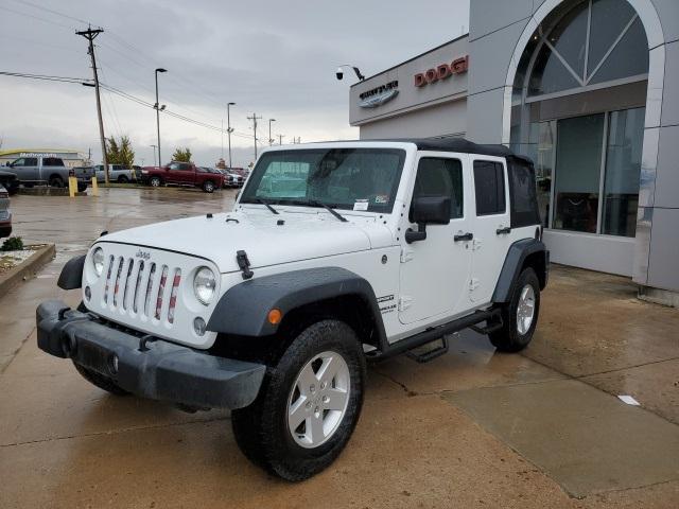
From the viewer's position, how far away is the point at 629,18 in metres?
8.28

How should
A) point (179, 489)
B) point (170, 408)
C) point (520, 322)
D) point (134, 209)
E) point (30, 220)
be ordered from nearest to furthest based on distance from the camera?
1. point (179, 489)
2. point (170, 408)
3. point (520, 322)
4. point (30, 220)
5. point (134, 209)

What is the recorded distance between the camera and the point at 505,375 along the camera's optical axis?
4.57 meters

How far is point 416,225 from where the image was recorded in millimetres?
3588

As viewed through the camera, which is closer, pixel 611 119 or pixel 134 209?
pixel 611 119

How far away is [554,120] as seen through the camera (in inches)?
410

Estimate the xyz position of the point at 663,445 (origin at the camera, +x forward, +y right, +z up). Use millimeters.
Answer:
(3395, 1980, -1170)

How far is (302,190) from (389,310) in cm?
111

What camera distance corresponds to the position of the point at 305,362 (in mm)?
2740

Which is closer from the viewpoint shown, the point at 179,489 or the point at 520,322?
the point at 179,489

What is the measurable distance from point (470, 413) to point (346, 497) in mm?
1341

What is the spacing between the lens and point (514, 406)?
3.94 m

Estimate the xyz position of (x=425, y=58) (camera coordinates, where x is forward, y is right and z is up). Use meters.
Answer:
(16.80, 2.61, 5.92)

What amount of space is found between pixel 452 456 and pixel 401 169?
179cm

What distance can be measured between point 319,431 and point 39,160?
3232 cm

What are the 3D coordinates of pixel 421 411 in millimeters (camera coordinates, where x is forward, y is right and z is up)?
(3793, 561, -1075)

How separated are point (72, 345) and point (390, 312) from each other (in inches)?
71.6

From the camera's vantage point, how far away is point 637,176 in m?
8.98

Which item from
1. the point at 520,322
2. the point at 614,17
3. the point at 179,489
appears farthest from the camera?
the point at 614,17

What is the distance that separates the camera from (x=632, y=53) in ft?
27.3

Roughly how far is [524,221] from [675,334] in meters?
2.28

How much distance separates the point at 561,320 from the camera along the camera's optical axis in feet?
20.9

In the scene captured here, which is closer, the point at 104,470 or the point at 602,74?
the point at 104,470
